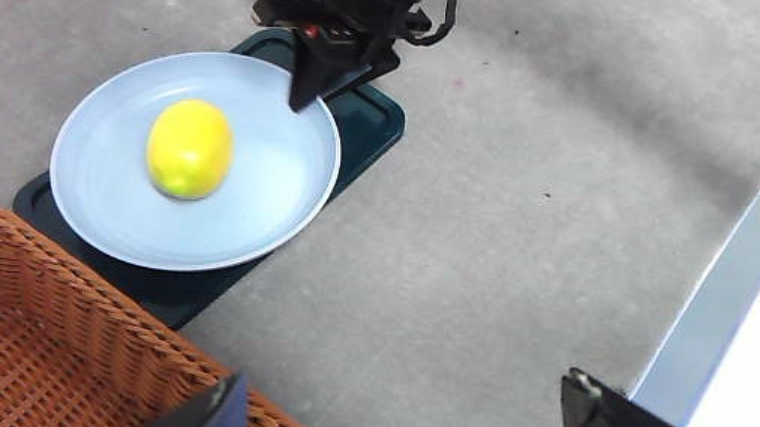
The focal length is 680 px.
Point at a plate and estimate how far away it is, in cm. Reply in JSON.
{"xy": [267, 195], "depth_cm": 51.0}
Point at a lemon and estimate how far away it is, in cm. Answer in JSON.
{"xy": [188, 146], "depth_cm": 47.1}
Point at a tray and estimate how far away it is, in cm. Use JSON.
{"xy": [365, 119], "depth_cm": 55.9}
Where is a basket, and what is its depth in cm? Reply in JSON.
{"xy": [5, 345], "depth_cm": 43.2}
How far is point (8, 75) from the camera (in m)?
0.559
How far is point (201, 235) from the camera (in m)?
0.487
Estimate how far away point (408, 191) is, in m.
0.527
